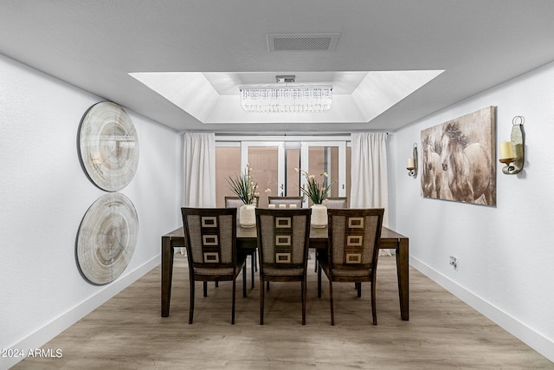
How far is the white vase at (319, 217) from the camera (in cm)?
343.9
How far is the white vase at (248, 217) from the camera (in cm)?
341.0
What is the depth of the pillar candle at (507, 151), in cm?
246.1
